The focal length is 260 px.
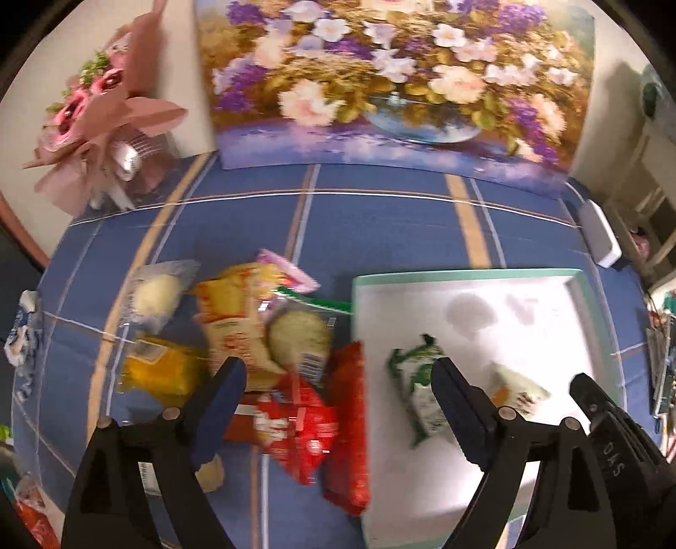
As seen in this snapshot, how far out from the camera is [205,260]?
27.8cm

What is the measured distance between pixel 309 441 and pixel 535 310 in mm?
262

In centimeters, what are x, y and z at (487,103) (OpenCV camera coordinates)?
(20.7, -25.8, 24.3)

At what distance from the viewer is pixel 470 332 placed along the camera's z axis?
8.64 inches

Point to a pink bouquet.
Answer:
[105,105]

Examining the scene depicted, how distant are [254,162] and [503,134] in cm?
38.6

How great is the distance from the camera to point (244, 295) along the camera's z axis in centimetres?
17.8

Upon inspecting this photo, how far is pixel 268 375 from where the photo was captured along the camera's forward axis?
17.1 cm

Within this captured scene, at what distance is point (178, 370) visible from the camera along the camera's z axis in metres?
0.18

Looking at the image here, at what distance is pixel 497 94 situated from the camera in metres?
0.23

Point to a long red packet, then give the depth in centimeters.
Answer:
(347, 422), 15.3 centimeters

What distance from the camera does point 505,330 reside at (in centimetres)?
21.8

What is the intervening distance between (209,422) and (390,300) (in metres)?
0.19

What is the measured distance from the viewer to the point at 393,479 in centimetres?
16.2

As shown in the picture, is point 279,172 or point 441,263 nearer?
point 441,263

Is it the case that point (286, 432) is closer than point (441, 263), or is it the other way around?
point (286, 432)

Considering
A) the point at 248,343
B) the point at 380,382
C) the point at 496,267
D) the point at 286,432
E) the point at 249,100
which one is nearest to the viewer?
the point at 286,432

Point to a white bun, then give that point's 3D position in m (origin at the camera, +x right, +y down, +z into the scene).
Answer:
[156, 292], at (-0.182, 0.002, 0.215)

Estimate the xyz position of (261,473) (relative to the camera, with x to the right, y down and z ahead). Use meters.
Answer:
(-0.062, 0.152, 0.169)

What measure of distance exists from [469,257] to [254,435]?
0.28 metres
